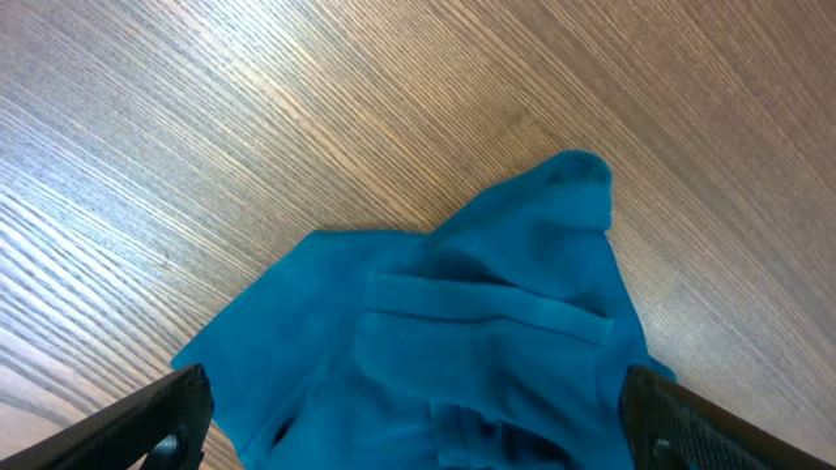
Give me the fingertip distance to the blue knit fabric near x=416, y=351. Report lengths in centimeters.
The blue knit fabric is 14.2 centimeters away.
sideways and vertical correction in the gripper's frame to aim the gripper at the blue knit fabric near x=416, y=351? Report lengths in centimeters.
Move 0.1 centimeters to the left and 8.8 centimeters down.
